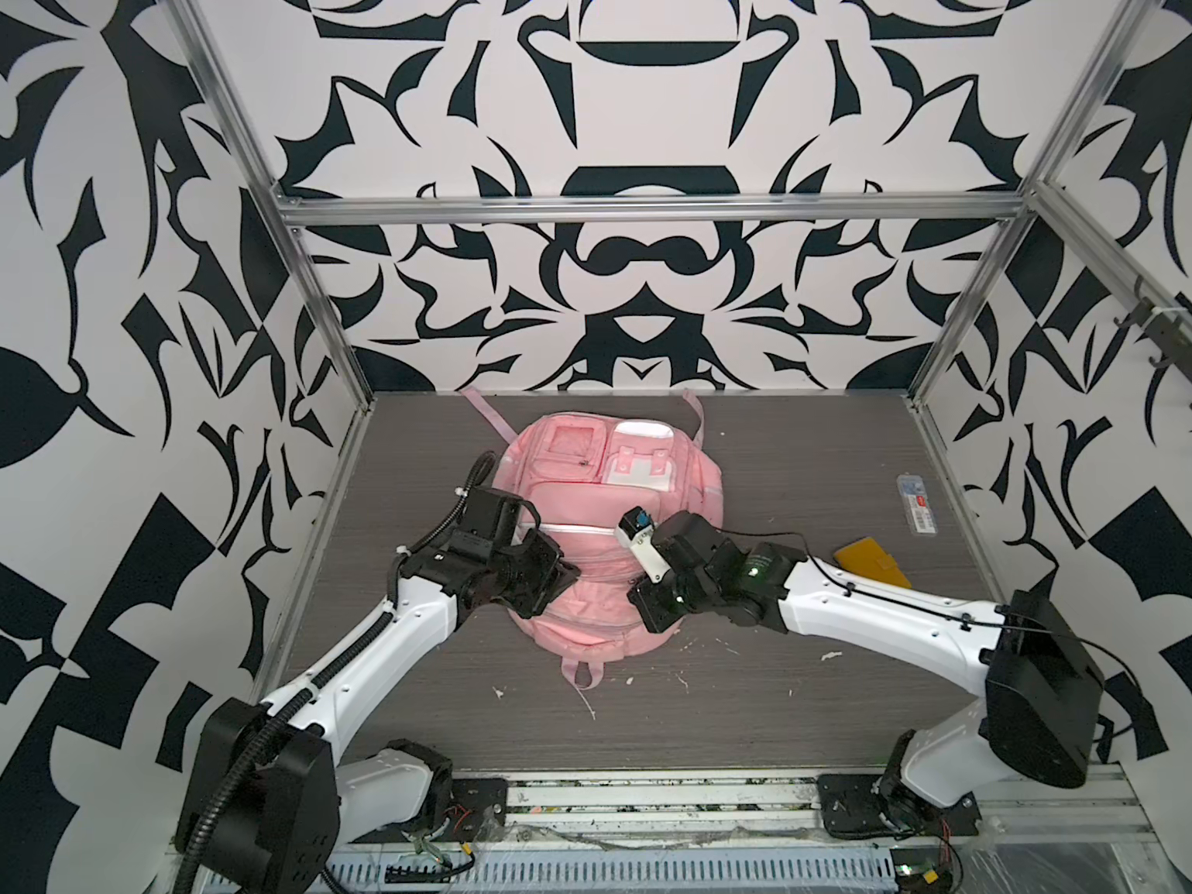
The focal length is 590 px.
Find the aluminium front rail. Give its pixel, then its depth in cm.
(541, 805), 76.7 cm
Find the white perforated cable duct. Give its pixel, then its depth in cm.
(633, 867), 72.0 cm
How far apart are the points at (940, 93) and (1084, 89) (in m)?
0.188
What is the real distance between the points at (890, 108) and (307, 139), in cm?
87.3
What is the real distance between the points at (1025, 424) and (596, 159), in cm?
81.8
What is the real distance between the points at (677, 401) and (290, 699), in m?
0.940
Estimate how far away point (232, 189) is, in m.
0.891
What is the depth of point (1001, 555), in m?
1.034
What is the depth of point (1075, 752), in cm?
43.6
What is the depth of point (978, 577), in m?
0.985
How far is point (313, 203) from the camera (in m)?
0.966
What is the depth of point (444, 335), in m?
1.183
